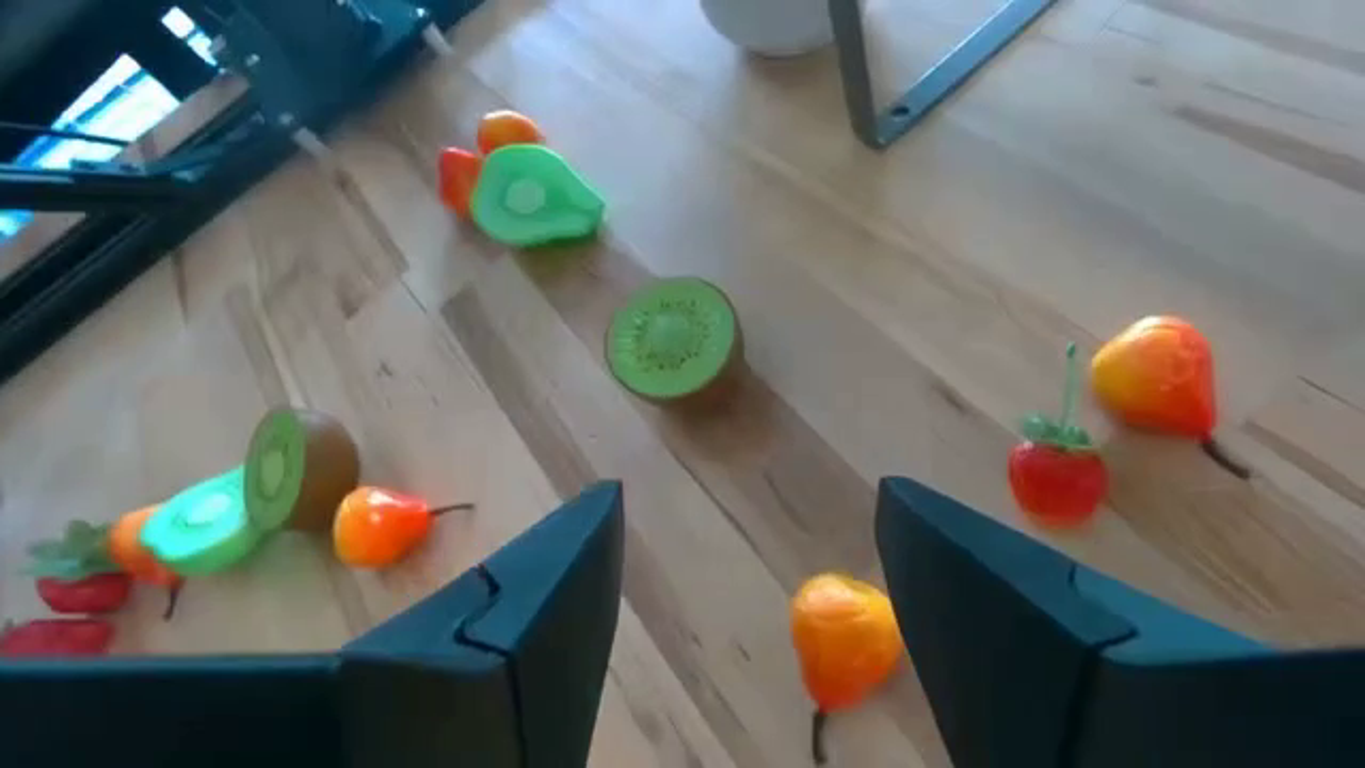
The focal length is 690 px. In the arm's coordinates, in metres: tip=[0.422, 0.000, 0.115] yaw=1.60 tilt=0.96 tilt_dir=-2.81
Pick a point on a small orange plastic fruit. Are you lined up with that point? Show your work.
Small orange plastic fruit: pixel (845, 636)
Spot straight below the gripper: (876, 621)
Gap right in the image ≈ -0.009 m
Gap up in the image ≈ -0.004 m
Image right, in the arm's axes = (cos(yaw), sin(yaw)) = (cos(1.60), sin(1.60)) = (-0.029, 1.000)
Image up, in the arm's axes = (-sin(yaw), cos(yaw)) = (-1.000, -0.029)
Move = gap right * image right + gap up * image up = -0.009 * (-0.029, 1.000) + (-0.004) * (-1.000, -0.029) = (0.004, -0.009) m
Goal = tip + move = (0.422, 0.000) + (0.004, -0.009) = (0.426, -0.009) m
Length of the move = sqrt(0.004^2 + (-0.009)^2) = 0.010 m
Lined up (within 0.02 m)? 0.010 < 0.02, so yes
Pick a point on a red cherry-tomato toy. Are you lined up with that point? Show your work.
Red cherry-tomato toy: pixel (1058, 474)
Spot straight below the gripper: (876, 621)
Gap right in the image ≈ 0.054 m
Gap up in the image ≈ 0.037 m
Image right, in the arm's axes = (cos(yaw), sin(yaw)) = (cos(1.60), sin(1.60)) = (-0.029, 1.000)
Image up, in the arm's axes = (-sin(yaw), cos(yaw)) = (-1.000, -0.029)
Move = gap right * image right + gap up * image up = 0.054 * (-0.029, 1.000) + 0.037 * (-1.000, -0.029) = (-0.039, 0.053) m
Goal = tip + move = (0.422, 0.000) + (-0.039, 0.053) = (0.383, 0.053) m
Length of the move = sqrt((-0.039)^2 + 0.053^2) = 0.066 m
Lined up (within 0.02 m)? 0.066 >= 0.02, so no
